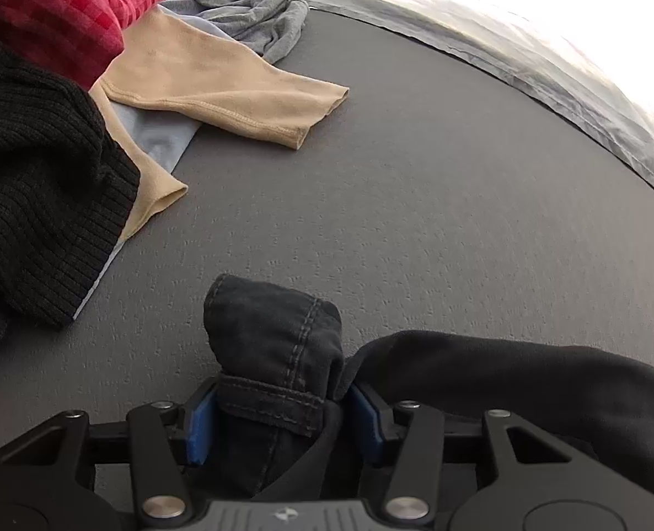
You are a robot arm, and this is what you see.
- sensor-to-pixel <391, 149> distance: 0.26 meters
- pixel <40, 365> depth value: 0.16 meters
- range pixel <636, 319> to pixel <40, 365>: 0.33 meters
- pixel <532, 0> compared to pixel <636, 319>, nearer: Pixel <636, 319>
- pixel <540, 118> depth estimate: 0.30 meters
